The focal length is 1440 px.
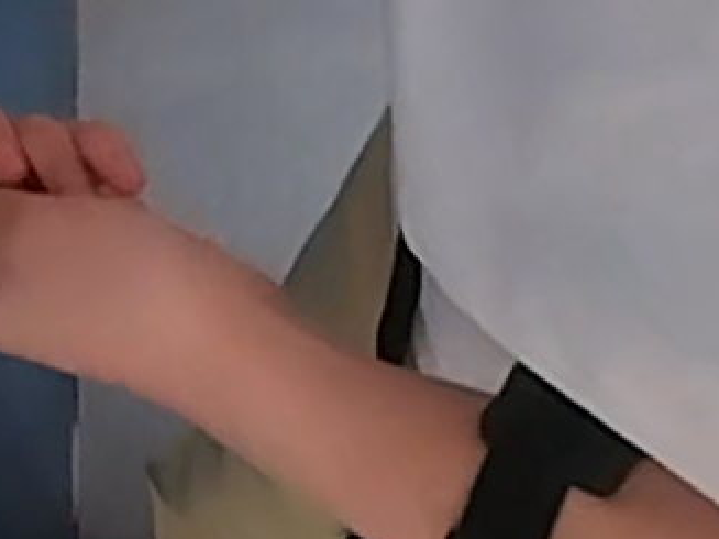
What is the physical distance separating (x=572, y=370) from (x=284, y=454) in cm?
8.5

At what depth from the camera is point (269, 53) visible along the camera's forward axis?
1.67 m

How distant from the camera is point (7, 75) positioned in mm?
1686

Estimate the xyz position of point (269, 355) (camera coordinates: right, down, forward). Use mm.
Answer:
(-23, 22, 362)

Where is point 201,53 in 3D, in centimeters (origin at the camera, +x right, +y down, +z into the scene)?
(-18.4, -24.8, 166.5)

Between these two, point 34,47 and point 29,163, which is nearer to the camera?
point 29,163

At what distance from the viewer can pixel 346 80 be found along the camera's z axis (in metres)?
1.67

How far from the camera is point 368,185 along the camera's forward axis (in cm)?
63.4

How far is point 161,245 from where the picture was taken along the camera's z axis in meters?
0.37

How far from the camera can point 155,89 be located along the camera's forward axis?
64.87 inches

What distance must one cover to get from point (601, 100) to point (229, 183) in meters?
1.39

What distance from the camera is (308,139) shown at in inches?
65.20

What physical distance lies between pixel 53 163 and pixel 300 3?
1328mm

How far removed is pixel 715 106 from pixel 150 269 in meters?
0.18

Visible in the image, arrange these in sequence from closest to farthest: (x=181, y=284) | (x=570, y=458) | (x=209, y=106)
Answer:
1. (x=570, y=458)
2. (x=181, y=284)
3. (x=209, y=106)

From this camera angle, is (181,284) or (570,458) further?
(181,284)

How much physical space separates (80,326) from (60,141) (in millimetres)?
58

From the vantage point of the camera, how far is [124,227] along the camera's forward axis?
37.3 centimetres

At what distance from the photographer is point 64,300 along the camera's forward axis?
14.36 inches

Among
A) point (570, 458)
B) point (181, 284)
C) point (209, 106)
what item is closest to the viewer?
point (570, 458)

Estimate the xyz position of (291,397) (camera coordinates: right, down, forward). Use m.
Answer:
(-0.017, 0.032, 0.356)

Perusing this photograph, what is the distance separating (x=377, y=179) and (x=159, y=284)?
27.3 cm
